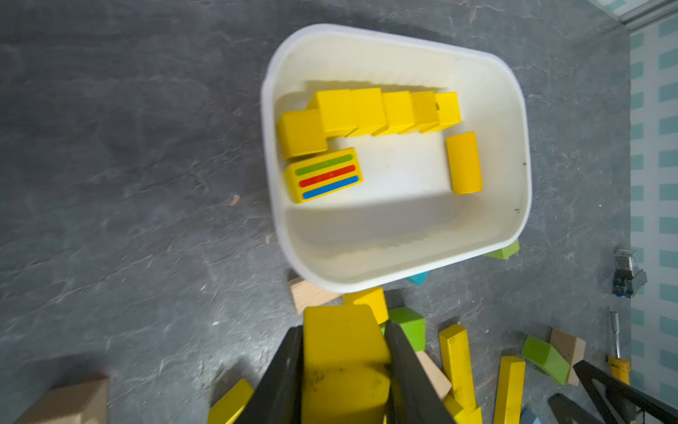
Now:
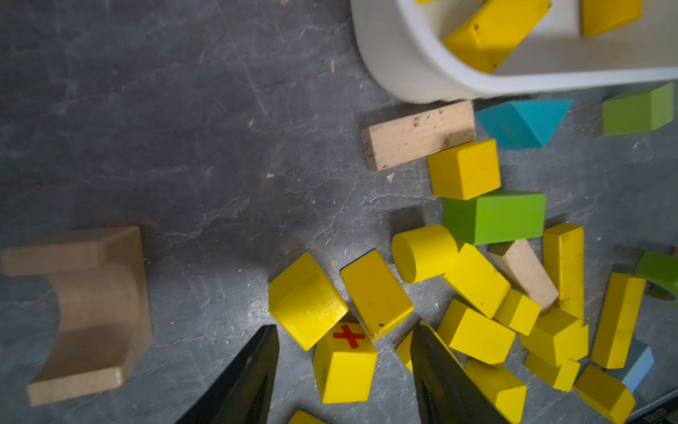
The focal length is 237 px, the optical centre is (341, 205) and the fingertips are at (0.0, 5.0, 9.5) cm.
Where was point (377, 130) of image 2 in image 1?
[297, 287]
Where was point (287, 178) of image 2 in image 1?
[229, 323]
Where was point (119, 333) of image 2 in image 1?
out of view
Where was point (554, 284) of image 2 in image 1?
[447, 378]
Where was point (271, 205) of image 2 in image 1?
[215, 346]
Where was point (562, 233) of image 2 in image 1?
[450, 337]
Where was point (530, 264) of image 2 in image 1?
[426, 365]
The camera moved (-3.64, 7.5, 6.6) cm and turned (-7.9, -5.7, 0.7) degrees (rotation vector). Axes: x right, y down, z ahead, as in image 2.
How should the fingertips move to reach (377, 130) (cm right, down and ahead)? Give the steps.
In image 1: (297, 287)
Lens distortion: small, but non-square pixels can throw off triangulation
Depth by eye: about 13.6 cm
Right of the camera: about 2.1 cm
Down from the camera: about -4.1 cm
From the fingertips = (right, down, depth) - fingertips = (2.1, -4.1, 13.6) - (0.0, 5.0, 9.5) = (2.1, -9.1, 4.1) cm
Would closing now pinch that exact spot? no
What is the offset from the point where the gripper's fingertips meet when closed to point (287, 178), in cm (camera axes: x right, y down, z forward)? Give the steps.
In image 1: (229, 323)
Lens distortion: small, but non-square pixels can throw off triangulation
Depth by eye: about 13.6 cm
Right of the camera = (x - centre x) * depth / focal length = (287 - 341) * 13.6 / 237 = -3.1 cm
Down from the camera = (y - centre y) * depth / focal length = (178 - 205) * 13.6 / 237 = -1.5 cm
From the fingertips = (right, down, depth) - fingertips = (-3.1, -1.5, 13.6) - (0.0, 5.0, 9.5) = (-3.1, -6.5, 4.1) cm
Would closing now pinch that exact spot? no
